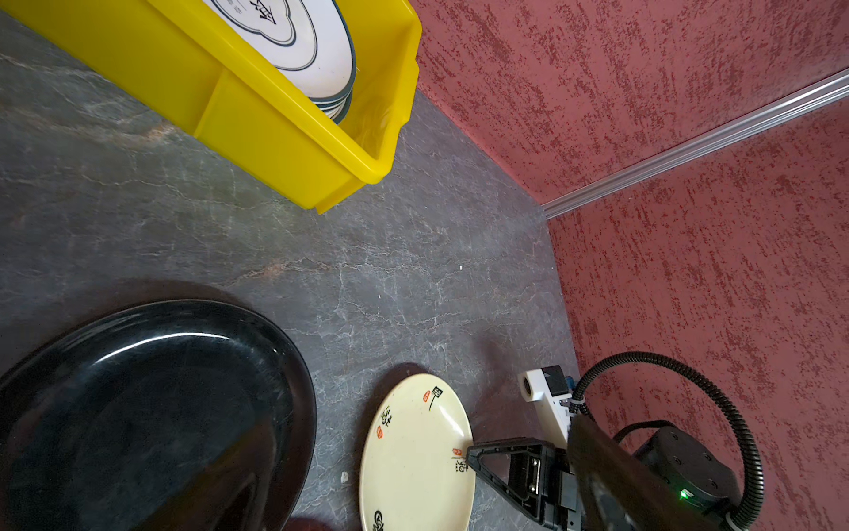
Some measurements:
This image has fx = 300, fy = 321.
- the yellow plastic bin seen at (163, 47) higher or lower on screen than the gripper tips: higher
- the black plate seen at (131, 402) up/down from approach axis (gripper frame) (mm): down by 43
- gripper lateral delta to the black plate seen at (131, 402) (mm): left by 150
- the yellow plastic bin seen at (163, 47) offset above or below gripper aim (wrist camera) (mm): up by 116
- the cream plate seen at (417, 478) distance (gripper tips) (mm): 231
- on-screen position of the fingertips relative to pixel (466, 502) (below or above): above
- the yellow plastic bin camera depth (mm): 174
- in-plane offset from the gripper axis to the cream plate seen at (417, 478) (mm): left by 2, down by 206
